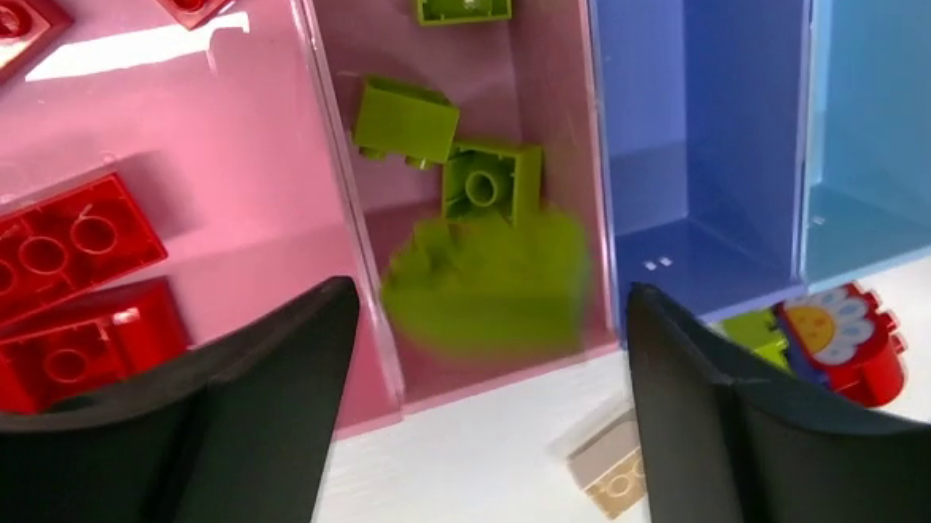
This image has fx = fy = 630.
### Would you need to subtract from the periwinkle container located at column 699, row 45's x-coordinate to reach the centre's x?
yes

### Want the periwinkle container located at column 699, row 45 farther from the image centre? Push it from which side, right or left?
left

